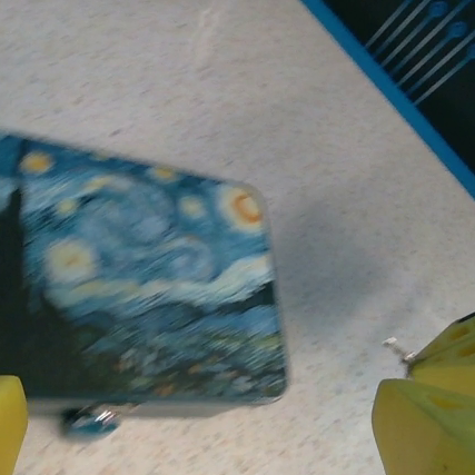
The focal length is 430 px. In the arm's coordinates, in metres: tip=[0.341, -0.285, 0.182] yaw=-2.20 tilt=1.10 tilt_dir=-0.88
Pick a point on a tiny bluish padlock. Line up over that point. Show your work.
Tiny bluish padlock: at (95, 421)
Going straight down, the gripper lands at: (58, 465)
Gap right in the picture: about 0.009 m
Gap up in the picture: about 0.018 m
Picture right, in the arm's axes = (cos(yaw), sin(yaw)) = (cos(-2.20), sin(-2.20)) = (-0.589, -0.808)
Picture up, in the arm's axes = (-sin(yaw), cos(yaw)) = (0.808, -0.589)
Move = gap right * picture right + gap up * picture up = 0.009 * (-0.589, -0.808) + 0.018 * (0.808, -0.589) = (0.009, -0.018) m
Goal = tip + move = (0.341, -0.285) + (0.009, -0.018) = (0.350, -0.303) m
Distance to move = sqrt(0.009^2 + (-0.018)^2) = 0.02012 m
Already lined up (within 0.02 m)? 0.02012 >= 0.02, so no
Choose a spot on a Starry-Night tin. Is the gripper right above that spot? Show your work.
Starry-Night tin: at (104, 276)
Going straight down, the gripper lands at: (58, 465)
Gap right in the picture: about -0.006 m (measured in the arm's xy plane; from this camera angle, the point appears right of the landing spot)
Gap up in the picture: about 0.074 m
Picture right, in the arm's axes = (cos(yaw), sin(yaw)) = (cos(-2.20), sin(-2.20)) = (-0.589, -0.808)
Picture up, in the arm's axes = (-sin(yaw), cos(yaw)) = (0.808, -0.589)
Move = gap right * picture right + gap up * picture up = -0.006 * (-0.589, -0.808) + 0.074 * (0.808, -0.589) = (0.063, -0.039) m
Goal = tip + move = (0.341, -0.285) + (0.063, -0.039) = (0.404, -0.324) m
Distance to move = sqrt(0.063^2 + (-0.039)^2) = 0.074 m
Lined up (within 0.02 m)? 0.074 >= 0.02, so no
